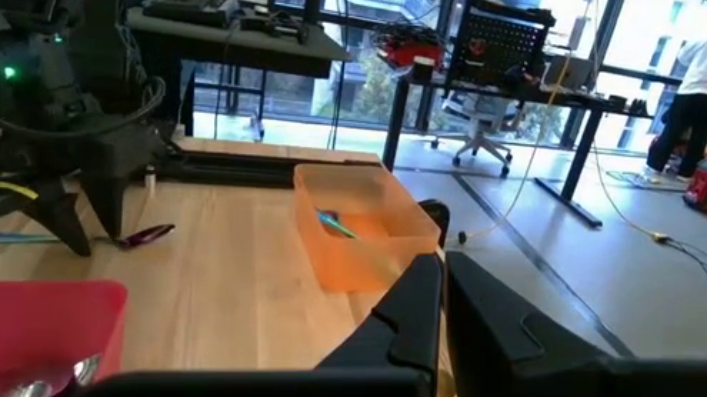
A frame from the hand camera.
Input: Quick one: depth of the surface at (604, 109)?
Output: 260.1 centimeters
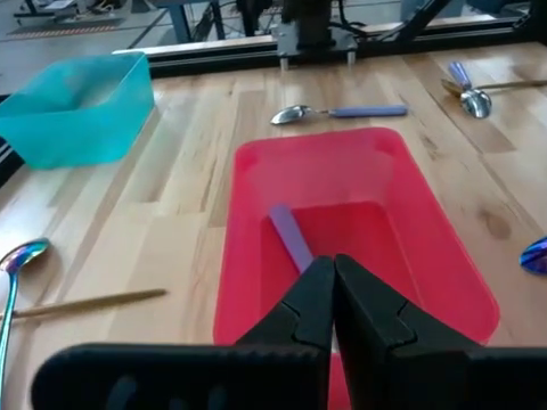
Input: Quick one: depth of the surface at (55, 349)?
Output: 25.1 centimeters
